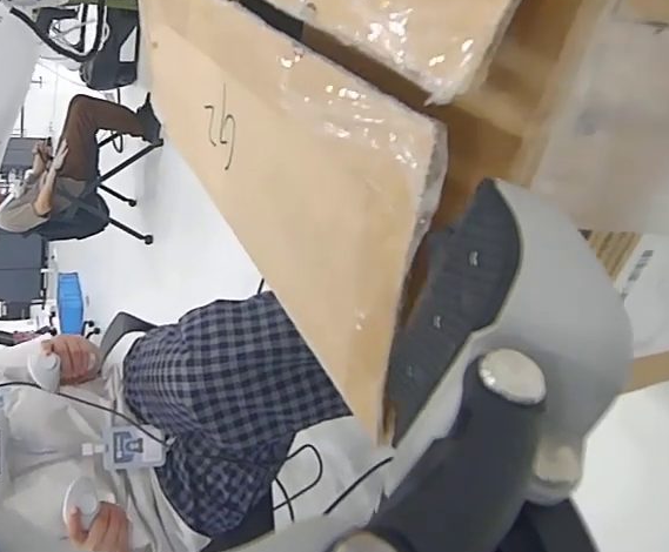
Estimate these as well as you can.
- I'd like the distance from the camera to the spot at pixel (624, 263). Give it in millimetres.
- 187 mm
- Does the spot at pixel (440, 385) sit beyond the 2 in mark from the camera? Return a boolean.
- True
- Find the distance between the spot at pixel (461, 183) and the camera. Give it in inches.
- 6.1 in
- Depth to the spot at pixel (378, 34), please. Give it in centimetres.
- 14.6 cm
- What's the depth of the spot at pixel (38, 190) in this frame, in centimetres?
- 262.1 cm
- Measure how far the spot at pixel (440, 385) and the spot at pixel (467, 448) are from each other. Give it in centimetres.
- 1.4 cm
